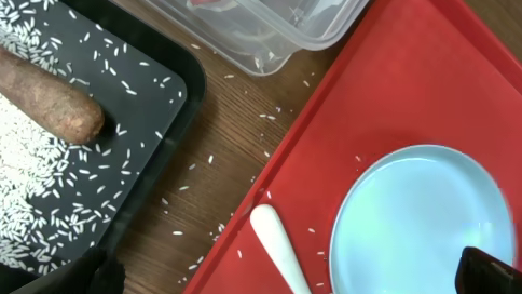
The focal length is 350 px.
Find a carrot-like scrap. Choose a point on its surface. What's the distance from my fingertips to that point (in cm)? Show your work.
Where the fingertips would meet: pixel (286, 266), depth ≈ 9.5 cm
Carrot-like scrap: pixel (25, 80), depth ≈ 21.3 cm
Ahead = object depth - fingertip depth = 21.3 - 9.5 = 11.8 cm
Right of the fingertips ≈ -16.2 cm
Down from the fingertips ≈ -7.1 cm
Distance = √(ahead² + right² + down²) = √(11.8² + (-16.2)² + (-7.1)²) = 21.3 cm
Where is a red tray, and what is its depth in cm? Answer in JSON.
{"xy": [304, 176], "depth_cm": 29.3}
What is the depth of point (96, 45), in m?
0.241
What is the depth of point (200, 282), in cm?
26.4
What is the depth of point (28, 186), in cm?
22.9
